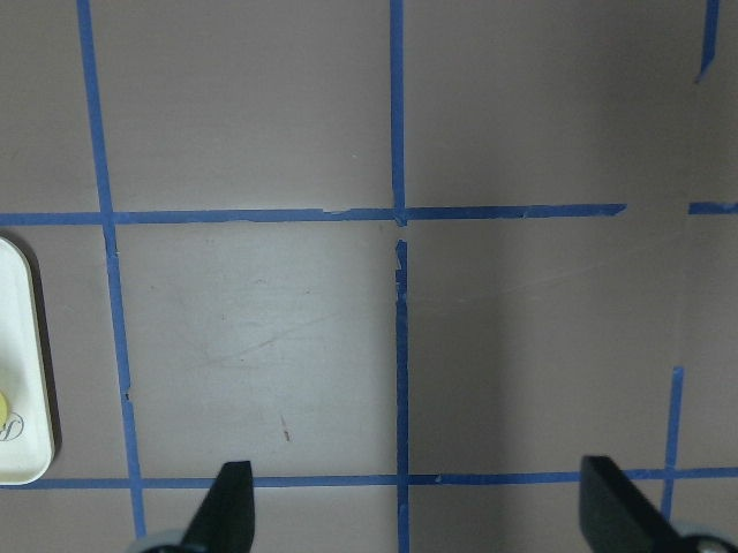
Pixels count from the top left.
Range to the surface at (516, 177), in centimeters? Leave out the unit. 43.3
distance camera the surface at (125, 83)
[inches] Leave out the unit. 16.4
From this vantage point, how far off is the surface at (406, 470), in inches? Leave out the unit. 18.9
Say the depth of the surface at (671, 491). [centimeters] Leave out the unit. 48.6
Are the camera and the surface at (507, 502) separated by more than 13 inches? yep
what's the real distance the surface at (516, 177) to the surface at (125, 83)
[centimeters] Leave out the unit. 31.8
